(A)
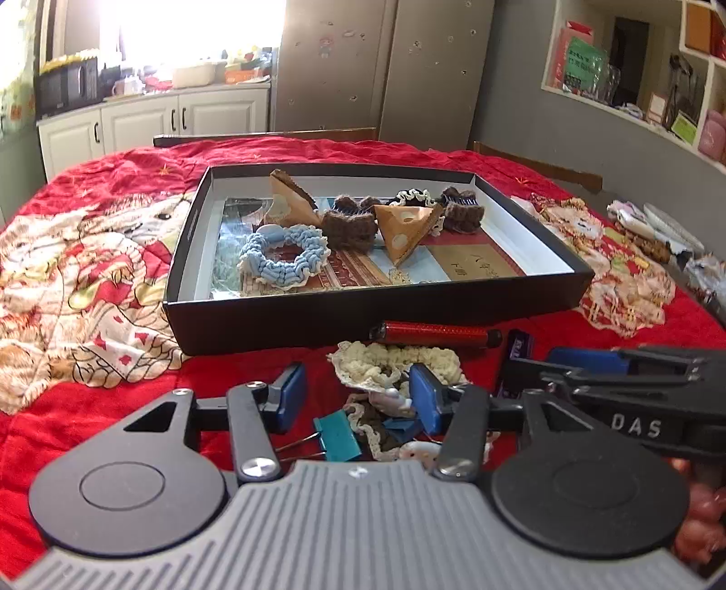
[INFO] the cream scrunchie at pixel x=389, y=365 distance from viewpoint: 17.4 centimetres.
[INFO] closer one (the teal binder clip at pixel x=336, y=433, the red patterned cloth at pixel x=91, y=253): The teal binder clip.
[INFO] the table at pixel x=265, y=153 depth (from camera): 45.8 centimetres.
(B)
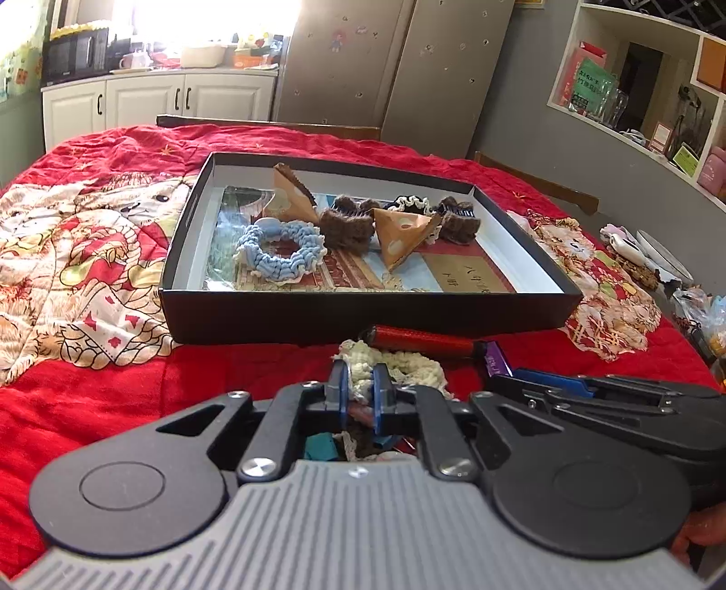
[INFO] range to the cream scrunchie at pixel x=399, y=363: 17.5 centimetres.
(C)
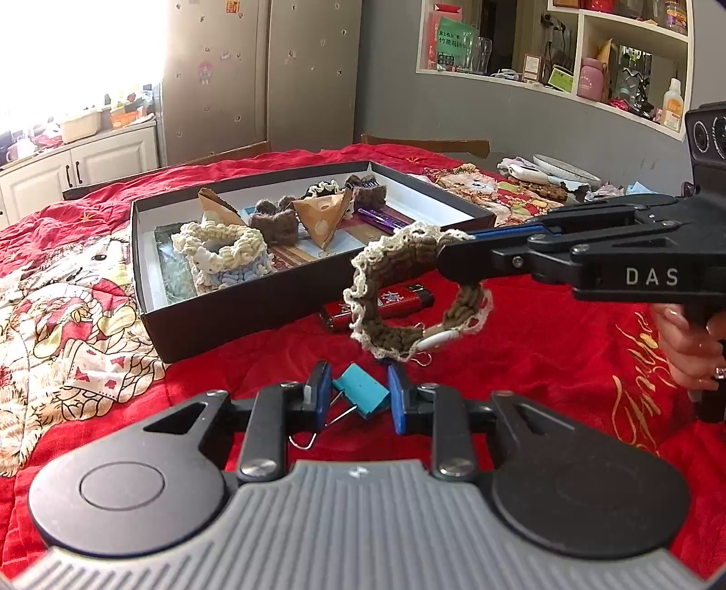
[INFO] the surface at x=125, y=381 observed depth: 16.3 centimetres.
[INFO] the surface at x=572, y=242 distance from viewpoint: 11.3 centimetres.
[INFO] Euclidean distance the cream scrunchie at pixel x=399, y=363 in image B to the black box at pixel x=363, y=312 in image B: 3.6 centimetres.
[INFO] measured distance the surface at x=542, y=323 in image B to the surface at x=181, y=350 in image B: 26.9 centimetres.
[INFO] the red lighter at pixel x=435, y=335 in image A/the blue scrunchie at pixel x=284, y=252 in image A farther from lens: The blue scrunchie.
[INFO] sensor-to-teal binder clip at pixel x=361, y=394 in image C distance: 15.0 centimetres.
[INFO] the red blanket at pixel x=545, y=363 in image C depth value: 19.7 centimetres.
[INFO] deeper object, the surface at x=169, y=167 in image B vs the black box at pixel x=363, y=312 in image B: The surface at x=169, y=167 in image B.
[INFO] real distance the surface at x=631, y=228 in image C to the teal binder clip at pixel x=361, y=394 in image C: 14.0 centimetres.
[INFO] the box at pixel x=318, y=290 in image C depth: 22.4 centimetres.
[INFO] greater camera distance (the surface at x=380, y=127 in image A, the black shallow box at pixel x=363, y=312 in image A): The surface at x=380, y=127 in image A.
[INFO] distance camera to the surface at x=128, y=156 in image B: 34.4 centimetres.
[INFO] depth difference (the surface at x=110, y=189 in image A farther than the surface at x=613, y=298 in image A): 5.4 centimetres.
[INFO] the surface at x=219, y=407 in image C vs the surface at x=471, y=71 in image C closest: The surface at x=219, y=407 in image C.
